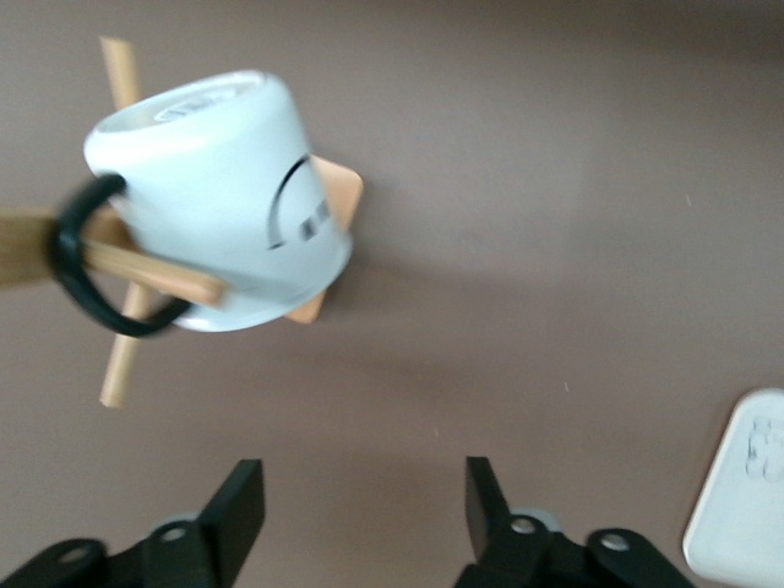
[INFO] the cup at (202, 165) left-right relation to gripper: left
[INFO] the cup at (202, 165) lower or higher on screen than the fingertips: higher
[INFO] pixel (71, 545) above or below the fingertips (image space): below
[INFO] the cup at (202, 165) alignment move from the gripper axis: 6.5 centimetres left and 11.2 centimetres up
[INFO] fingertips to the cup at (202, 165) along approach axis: 2.9 centimetres
